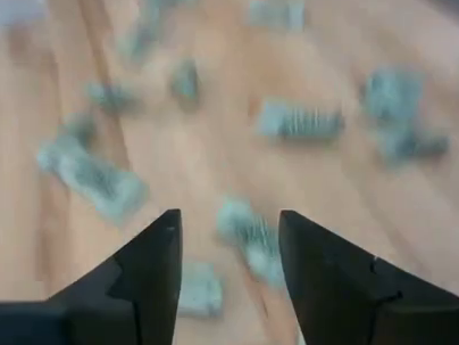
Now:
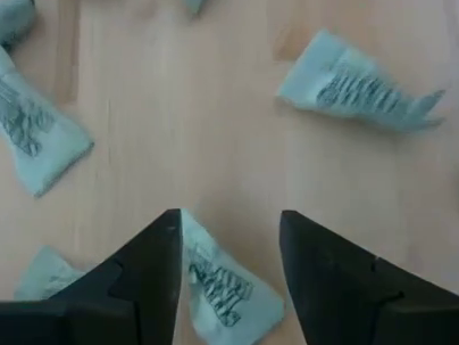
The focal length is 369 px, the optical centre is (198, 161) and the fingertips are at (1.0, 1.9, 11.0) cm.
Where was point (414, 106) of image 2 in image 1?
[328, 121]
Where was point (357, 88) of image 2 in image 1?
[296, 119]
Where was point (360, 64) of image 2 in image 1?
[293, 107]
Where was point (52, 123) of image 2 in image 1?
[123, 176]
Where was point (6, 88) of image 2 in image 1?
[89, 163]
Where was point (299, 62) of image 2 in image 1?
[261, 113]
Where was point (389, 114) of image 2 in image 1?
[318, 128]
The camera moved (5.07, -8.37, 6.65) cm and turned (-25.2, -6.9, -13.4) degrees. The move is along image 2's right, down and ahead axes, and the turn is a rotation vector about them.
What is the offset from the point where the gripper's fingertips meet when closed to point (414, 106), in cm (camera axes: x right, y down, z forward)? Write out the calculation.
In image 1: (328, 121)
Lens distortion: small
Without the rotation = (328, 121) rotated by (25.2, 6.9, 13.4) degrees = (433, -24)
Shift in y = -24 - 106 = -130 px
Pixels from centre = -24 - 161 = -185 px
Depth = (focal length * move down - pixels from centre * move ahead) / shift = (369 * (-8.37) - (-185) * 6.65) / (-130) = (-3088.53 - (-1230.25)) / (-130) = -1858.28 / (-130) = 14.3 cm
Right of the camera = (x - centre x) * depth / focal length = (414 - 198) * 14.3 / 369 = 8.4 cm
Down from the camera = (y - centre y) * depth / focal length = (106 - 161) * 14.3 / 369 = -2.1 cm
From the fingertips = (right, down, depth) - fingertips = (8.4, -2.1, 14.3) - (1.0, 1.9, 11.0) = (7.4, -4.0, 3.3) cm
Between the fingers? no
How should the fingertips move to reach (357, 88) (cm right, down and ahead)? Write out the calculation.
In image 1: (296, 119)
Lens distortion: small
Without the rotation = (296, 119) rotated by (25.2, 6.9, 13.4) degrees = (395, -35)
Shift in y = -35 - 88 = -123 px
Pixels from centre = -35 - 161 = -196 px
Depth = (focal length * move down - pixels from centre * move ahead) / shift = (369 * (-8.37) - (-196) * 6.65) / (-123) = (-3088.53 - (-1303.4)) / (-123) = -1785.13 / (-123) = 14.5 cm
Right of the camera = (x - centre x) * depth / focal length = (357 - 198) * 14.5 / 369 = 6.2 cm
Down from the camera = (y - centre y) * depth / focal length = (88 - 161) * 14.5 / 369 = -2.9 cm
From the fingertips = (right, down, depth) - fingertips = (6.2, -2.9, 14.5) - (1.0, 1.9, 11.0) = (5.2, -4.8, 3.5) cm
Between the fingers? no
